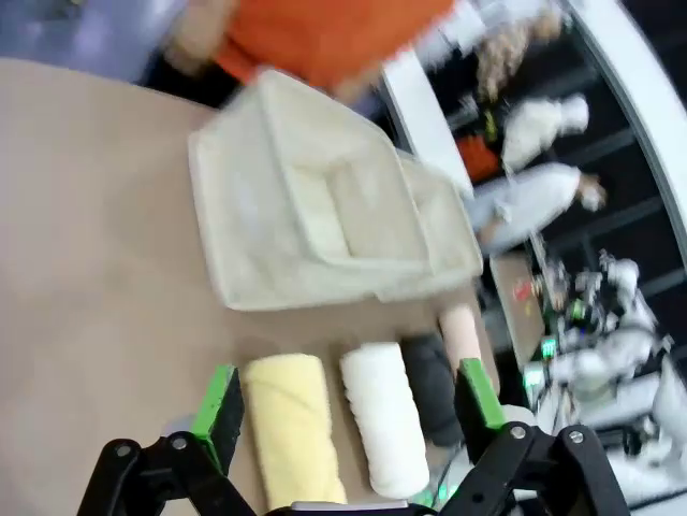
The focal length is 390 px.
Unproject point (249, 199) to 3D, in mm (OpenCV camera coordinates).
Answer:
(-91, -64, 372)

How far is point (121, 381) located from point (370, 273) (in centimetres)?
28.1

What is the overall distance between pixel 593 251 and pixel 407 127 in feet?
12.413

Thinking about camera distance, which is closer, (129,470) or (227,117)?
(129,470)

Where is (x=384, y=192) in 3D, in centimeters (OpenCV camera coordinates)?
(6.7, -11.3, 60.3)

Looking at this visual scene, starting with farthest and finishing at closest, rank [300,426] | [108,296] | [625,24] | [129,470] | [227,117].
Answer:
[625,24] > [227,117] > [300,426] > [108,296] > [129,470]

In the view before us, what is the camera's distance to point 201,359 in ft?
1.187

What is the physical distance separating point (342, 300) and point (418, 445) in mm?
233

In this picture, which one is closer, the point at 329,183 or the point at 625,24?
the point at 329,183

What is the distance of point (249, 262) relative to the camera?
386mm

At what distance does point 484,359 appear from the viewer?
3.312 ft

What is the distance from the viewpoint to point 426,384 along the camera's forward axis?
619mm

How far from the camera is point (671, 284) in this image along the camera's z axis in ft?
10.649

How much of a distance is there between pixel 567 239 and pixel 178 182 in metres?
4.611

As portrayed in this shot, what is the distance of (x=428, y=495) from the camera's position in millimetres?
842

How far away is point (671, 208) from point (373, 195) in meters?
4.242

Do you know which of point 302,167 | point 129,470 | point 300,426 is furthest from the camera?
point 302,167

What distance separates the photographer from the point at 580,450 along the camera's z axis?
0.079 meters

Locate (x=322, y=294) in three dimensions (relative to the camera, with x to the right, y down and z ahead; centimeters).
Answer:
(-2.3, 3.4, 45.4)

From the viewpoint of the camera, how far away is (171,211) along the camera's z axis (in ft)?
1.280

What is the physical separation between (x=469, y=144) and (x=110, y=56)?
2833 millimetres

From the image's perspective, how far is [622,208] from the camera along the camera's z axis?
3537 mm
